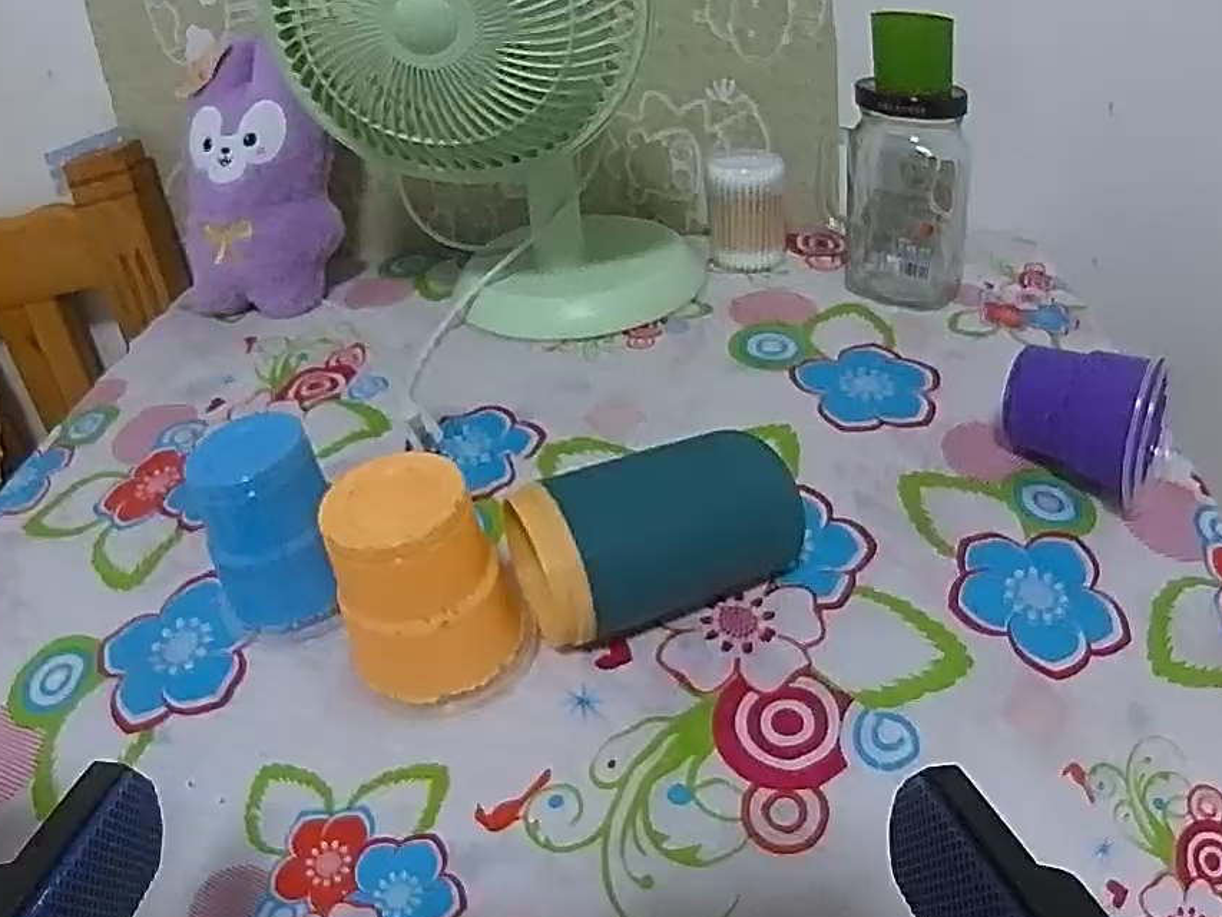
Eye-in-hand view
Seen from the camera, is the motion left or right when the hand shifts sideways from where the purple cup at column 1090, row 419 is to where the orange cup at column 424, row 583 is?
Left

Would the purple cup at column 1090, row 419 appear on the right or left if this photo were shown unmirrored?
Right

